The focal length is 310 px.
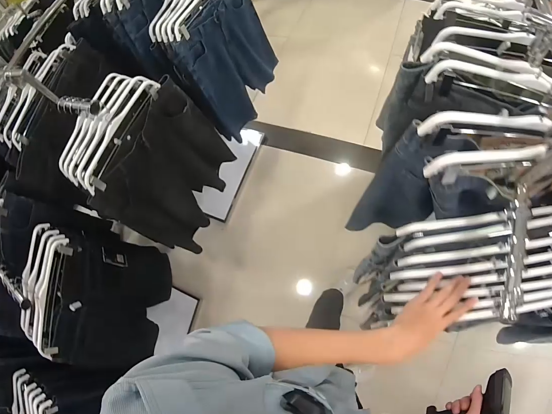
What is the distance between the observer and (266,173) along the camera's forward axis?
191.5cm

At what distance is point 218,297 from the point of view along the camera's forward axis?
176.7cm

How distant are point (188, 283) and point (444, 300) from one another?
152.1cm

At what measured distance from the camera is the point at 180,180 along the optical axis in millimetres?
1028

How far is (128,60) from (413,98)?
38.01 inches

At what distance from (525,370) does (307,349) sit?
150.6cm

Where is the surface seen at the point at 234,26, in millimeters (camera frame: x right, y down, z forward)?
(-181, -691, 1046)

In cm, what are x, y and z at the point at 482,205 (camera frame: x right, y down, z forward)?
(40.3, 0.0, 51.2)

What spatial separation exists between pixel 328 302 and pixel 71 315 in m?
1.024

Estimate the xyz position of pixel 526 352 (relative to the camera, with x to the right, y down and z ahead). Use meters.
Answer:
(1.283, 0.810, 1.106)

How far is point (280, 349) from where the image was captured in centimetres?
43.9

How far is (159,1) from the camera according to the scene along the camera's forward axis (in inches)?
34.26

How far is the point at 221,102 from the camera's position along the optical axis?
1.152m

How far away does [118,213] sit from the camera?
2.786 ft

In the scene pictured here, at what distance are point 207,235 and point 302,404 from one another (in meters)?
1.537

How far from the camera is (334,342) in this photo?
1.368 ft

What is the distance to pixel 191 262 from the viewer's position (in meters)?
1.719

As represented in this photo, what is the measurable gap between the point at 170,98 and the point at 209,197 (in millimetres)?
897
